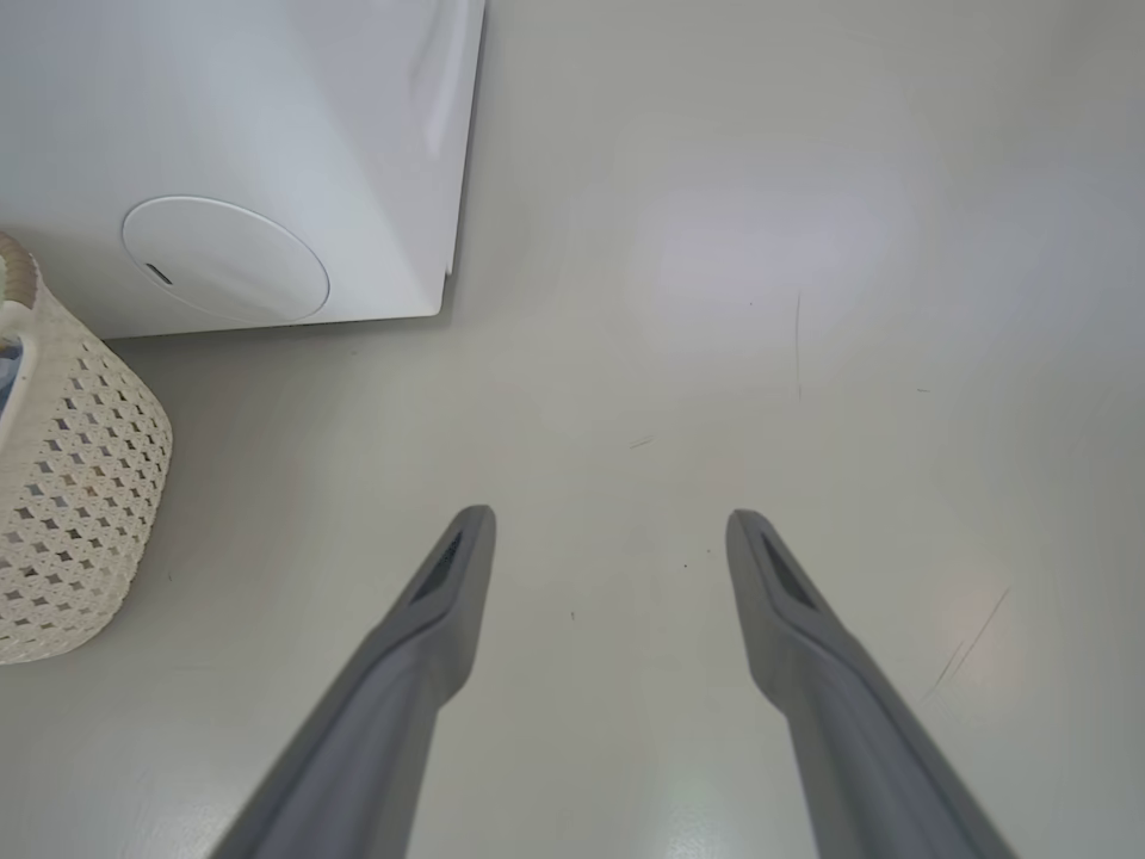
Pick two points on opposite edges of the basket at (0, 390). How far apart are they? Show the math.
Actual size: about 21.0 cm
Opposite edges: (0, 232), (0, 662)
Size in the image = 662 - 232 = 430 px
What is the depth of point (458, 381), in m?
0.37
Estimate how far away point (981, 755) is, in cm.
25.5
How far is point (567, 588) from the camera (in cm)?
30.7
